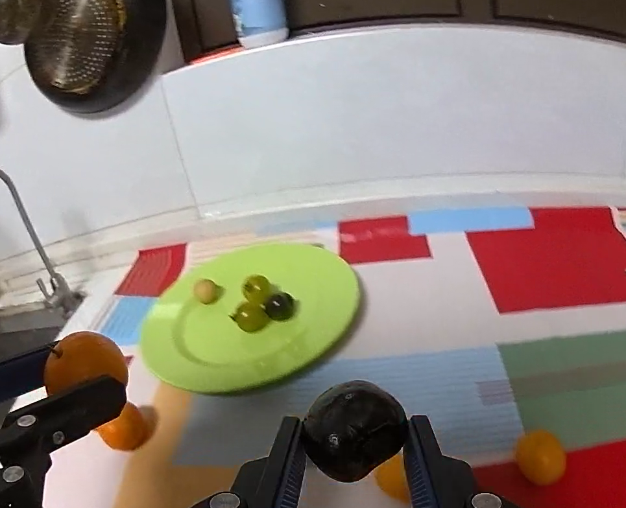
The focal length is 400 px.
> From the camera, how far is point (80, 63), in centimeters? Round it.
Close to 38 centimeters.
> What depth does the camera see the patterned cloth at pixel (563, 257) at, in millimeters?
About 378 millimeters.
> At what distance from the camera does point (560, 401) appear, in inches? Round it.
Maybe 9 inches.
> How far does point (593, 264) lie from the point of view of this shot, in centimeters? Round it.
Roughly 36 centimeters.
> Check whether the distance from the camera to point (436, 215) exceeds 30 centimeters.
yes
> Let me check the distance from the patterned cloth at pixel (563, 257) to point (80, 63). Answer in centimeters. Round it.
That's roughly 60 centimeters.
